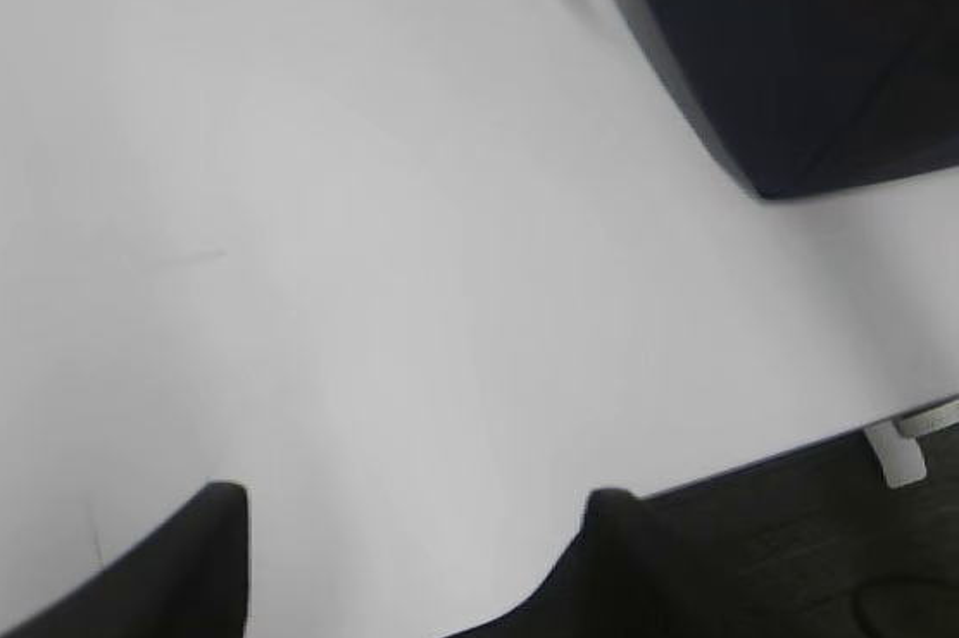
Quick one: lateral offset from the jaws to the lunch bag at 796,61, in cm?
16.8 cm to the right
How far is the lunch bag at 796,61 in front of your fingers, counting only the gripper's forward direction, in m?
0.303 m
